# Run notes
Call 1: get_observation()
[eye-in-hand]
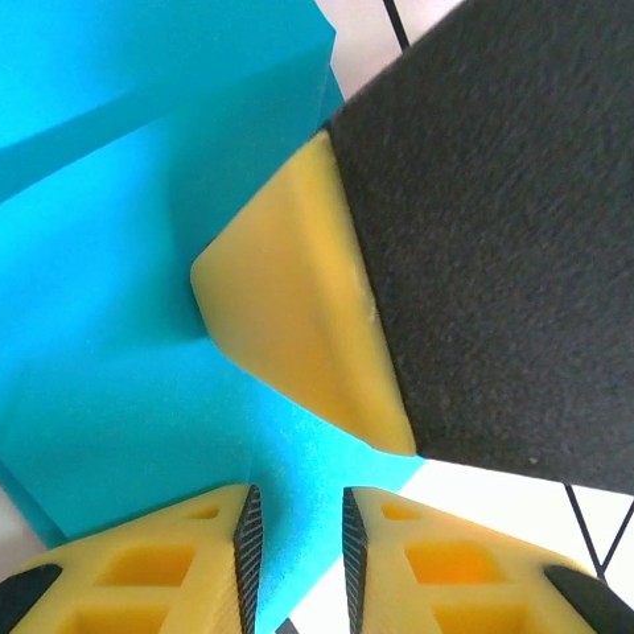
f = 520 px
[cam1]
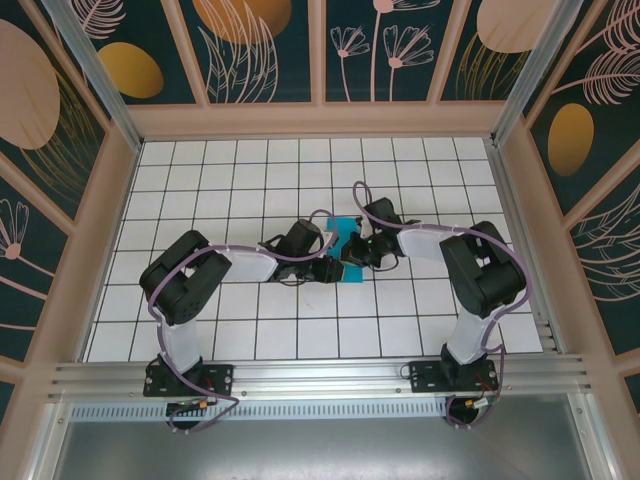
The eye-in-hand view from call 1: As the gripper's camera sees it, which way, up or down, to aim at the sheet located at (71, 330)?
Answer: up
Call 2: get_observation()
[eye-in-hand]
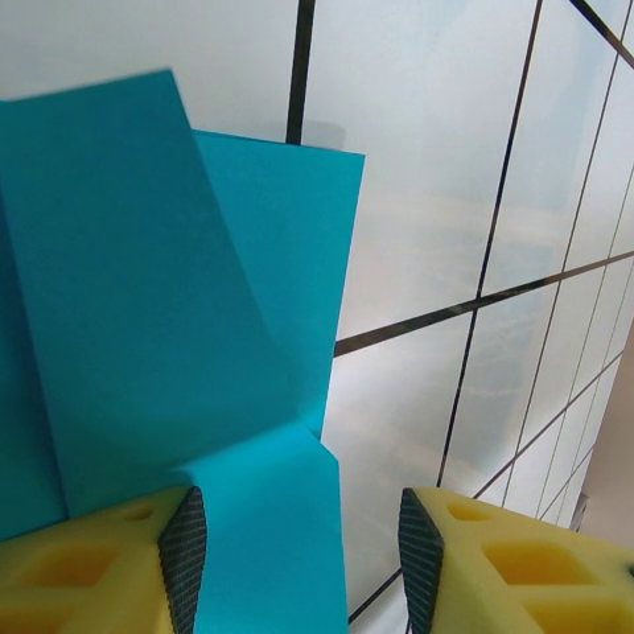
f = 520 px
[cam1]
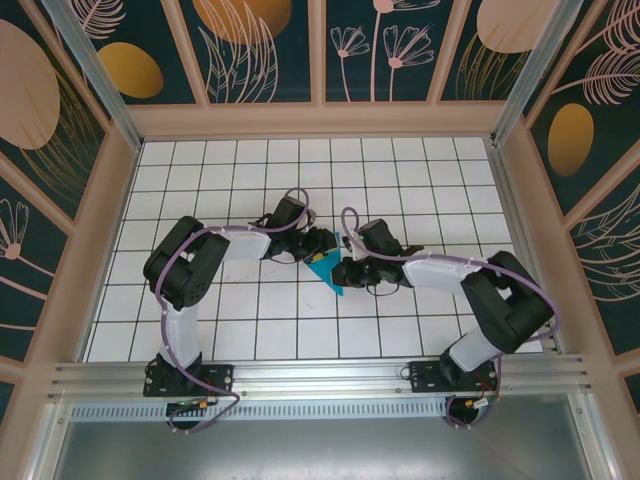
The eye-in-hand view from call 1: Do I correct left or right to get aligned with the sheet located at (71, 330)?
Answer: left
